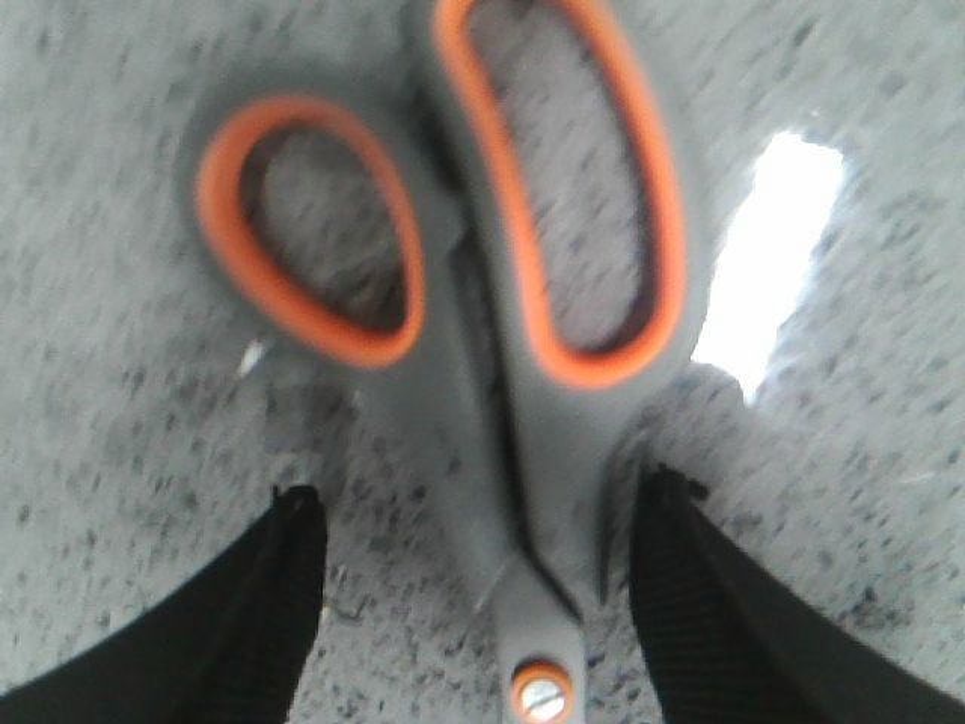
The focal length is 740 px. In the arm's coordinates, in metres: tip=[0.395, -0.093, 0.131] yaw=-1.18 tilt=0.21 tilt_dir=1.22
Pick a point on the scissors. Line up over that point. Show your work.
Scissors: at (514, 468)
Where the gripper would land: (485, 529)
Gap right in the picture ≈ 0.004 m
Gap up in the picture ≈ 0.010 m
Picture right, in the arm's axes = (cos(yaw), sin(yaw)) = (cos(-1.18), sin(-1.18)) = (0.381, -0.925)
Picture up, in the arm's axes = (-sin(yaw), cos(yaw)) = (0.925, 0.381)
Move = gap right × picture right + gap up × picture up = 0.004 × (0.381, -0.925) + 0.010 × (0.925, 0.381) = (0.011, 0.000) m
Goal = tip + move = (0.395, -0.093) + (0.011, 0.000) = (0.406, -0.093) m
Length of the move = √(0.011² + 0.000²) = 0.011 m
Lined up to begin with (within 0.02 m)? 0.011 < 0.02, so yes
